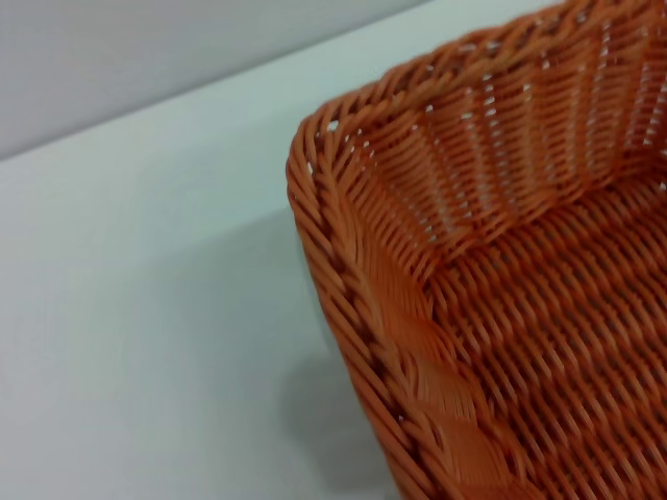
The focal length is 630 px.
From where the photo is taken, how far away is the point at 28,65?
1.269 feet

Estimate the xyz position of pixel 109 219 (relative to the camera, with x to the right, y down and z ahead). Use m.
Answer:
(-0.134, -0.021, 0.396)

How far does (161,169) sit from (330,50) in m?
0.137

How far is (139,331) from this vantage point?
362 millimetres

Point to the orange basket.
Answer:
(490,282)

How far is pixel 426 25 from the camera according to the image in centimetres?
42.4

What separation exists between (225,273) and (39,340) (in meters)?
0.112

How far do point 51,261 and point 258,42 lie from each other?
7.50 inches

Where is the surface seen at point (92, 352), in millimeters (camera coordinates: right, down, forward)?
(-132, 56, 360)

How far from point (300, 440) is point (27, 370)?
6.34 inches

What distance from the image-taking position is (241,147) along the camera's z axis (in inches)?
15.93

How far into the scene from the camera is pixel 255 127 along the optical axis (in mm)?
410

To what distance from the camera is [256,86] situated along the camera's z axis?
42.3 centimetres

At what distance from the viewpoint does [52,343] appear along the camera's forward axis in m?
0.365

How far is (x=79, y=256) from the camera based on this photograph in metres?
0.387
